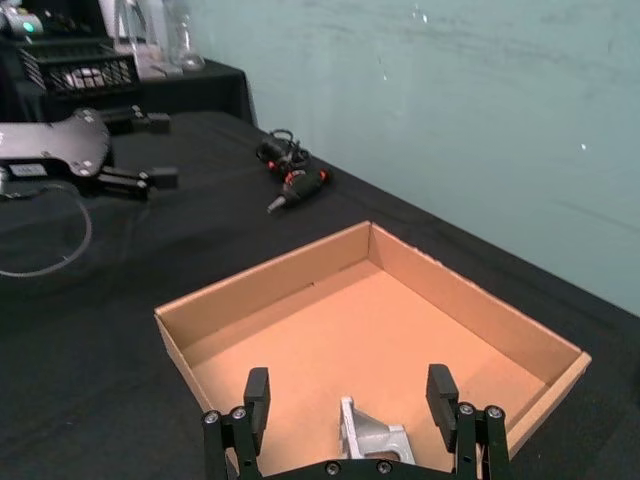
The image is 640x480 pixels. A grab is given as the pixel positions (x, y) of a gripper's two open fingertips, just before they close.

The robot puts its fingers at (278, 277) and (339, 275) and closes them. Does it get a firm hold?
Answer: No

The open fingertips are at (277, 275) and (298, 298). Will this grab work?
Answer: Yes

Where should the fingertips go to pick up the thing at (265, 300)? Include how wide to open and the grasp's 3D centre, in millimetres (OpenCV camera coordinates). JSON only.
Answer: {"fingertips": [[169, 407], [216, 382]], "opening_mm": 31, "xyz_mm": [-79, 97, 248]}

